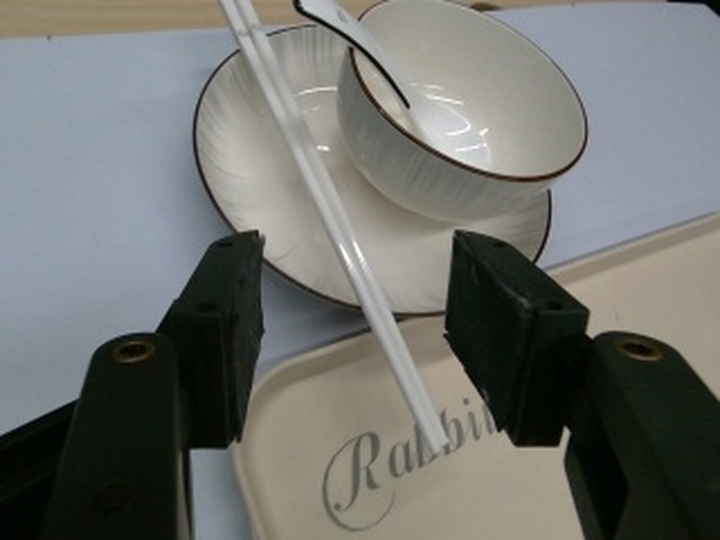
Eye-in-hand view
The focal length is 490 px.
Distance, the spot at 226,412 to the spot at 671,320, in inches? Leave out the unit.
11.1
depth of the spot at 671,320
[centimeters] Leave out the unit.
28.3
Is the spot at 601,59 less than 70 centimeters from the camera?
Yes
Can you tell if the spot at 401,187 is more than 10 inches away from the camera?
No
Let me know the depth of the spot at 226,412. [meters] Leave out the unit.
0.080
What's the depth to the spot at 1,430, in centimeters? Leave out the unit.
16.3
